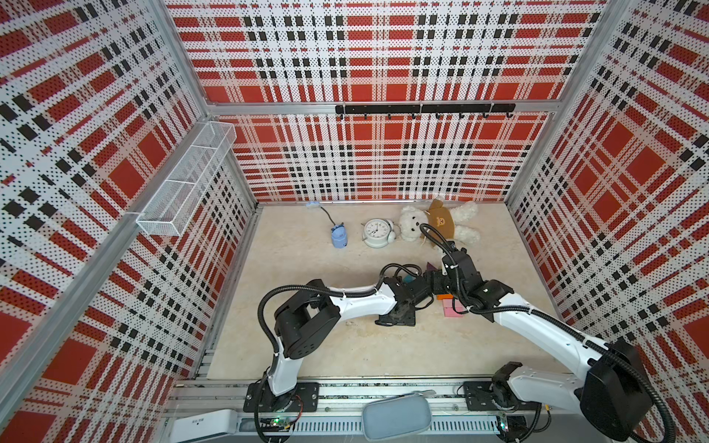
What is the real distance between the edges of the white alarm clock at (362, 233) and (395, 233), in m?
0.13
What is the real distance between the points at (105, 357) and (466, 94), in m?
1.19
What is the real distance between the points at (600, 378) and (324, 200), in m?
1.11
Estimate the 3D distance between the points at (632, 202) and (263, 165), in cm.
120.9
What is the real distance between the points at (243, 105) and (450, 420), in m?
1.14
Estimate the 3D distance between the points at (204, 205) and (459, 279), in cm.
85.2
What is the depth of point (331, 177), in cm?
118.6
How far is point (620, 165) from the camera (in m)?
0.72
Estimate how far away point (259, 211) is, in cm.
122.1
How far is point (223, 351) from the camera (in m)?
0.83
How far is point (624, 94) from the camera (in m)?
0.71
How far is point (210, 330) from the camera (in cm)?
91.6
